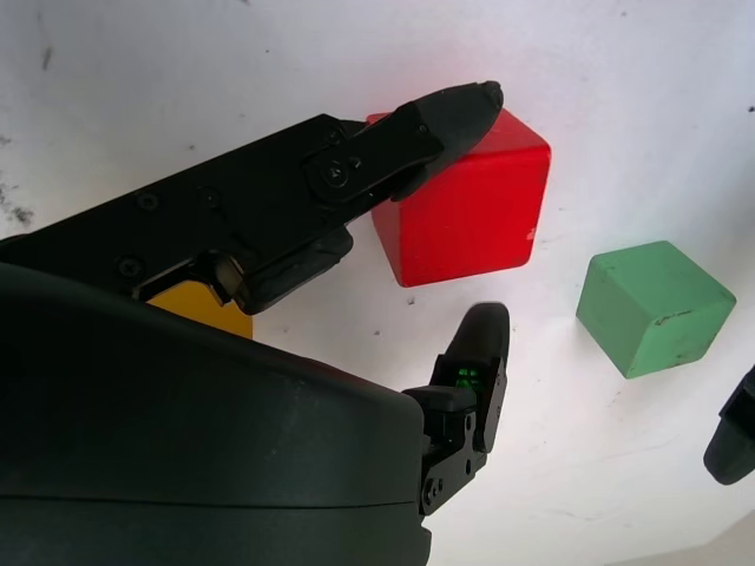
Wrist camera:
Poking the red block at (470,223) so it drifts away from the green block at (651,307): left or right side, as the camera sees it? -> Right.
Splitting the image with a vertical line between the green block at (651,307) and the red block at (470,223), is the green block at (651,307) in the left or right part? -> Right.
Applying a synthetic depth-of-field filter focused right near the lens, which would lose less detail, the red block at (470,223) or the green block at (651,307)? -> The red block.
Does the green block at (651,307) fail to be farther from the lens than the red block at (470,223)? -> No.
